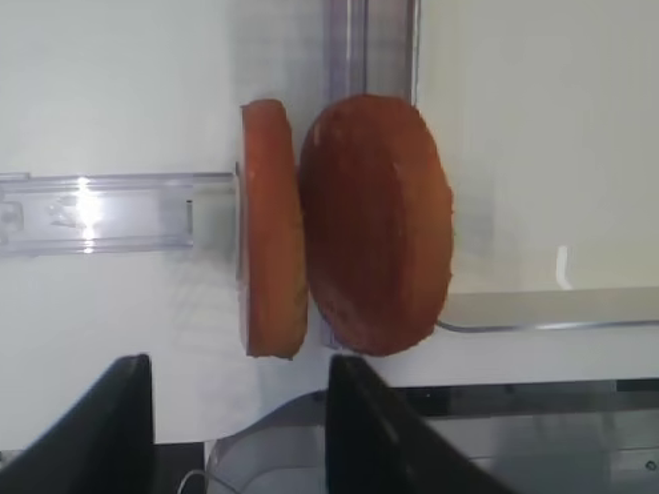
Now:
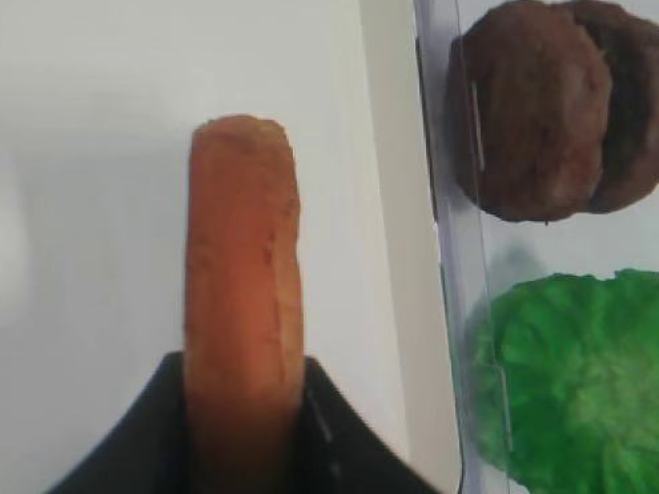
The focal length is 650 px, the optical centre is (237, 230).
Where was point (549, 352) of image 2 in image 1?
out of view
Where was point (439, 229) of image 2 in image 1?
out of view
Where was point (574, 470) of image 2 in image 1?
out of view
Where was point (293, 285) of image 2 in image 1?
moved
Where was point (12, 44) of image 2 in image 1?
out of view
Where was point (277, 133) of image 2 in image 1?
moved
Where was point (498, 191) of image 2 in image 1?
out of view
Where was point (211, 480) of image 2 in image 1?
moved
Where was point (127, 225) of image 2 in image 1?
out of view
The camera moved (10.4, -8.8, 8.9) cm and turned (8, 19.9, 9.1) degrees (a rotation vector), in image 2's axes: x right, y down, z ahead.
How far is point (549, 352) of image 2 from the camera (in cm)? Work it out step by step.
Match in image 1: out of view, so can't triangulate
Depth by eye ~ 29.5 cm
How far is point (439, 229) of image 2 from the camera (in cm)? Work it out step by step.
Match in image 1: out of view, so can't triangulate
Depth by eye ~ 29.5 cm
